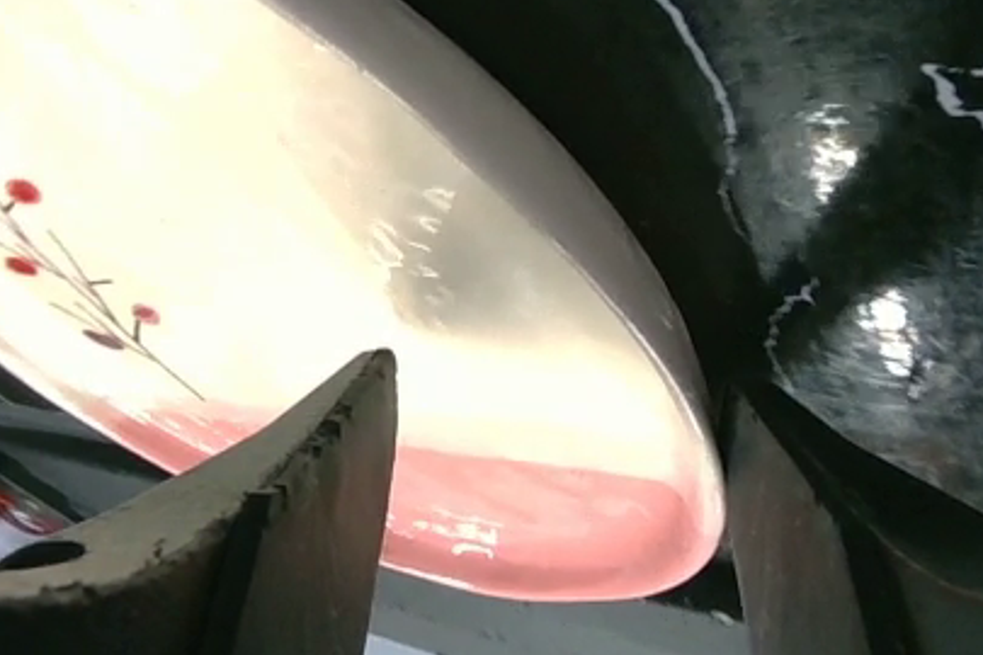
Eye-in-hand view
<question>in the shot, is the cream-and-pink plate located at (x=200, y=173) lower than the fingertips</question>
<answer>no</answer>
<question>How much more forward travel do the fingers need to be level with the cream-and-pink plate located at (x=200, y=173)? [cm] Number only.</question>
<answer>2.4</answer>
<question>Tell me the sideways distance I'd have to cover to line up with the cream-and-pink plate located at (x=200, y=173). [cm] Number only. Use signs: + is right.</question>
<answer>-5.4</answer>
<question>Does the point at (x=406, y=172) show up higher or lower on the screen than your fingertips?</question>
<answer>higher</answer>
